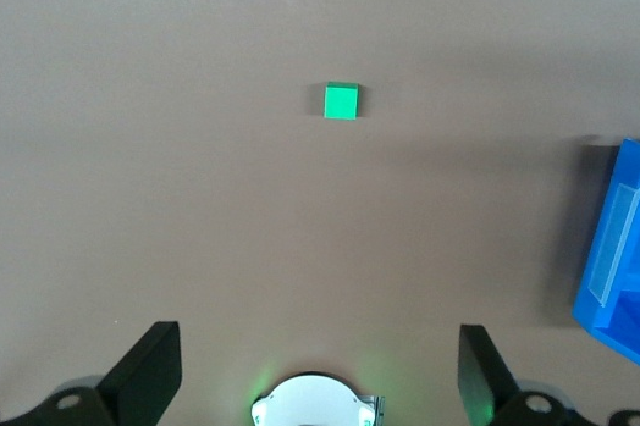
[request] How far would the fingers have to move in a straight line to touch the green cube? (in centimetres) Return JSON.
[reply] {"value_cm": 38}
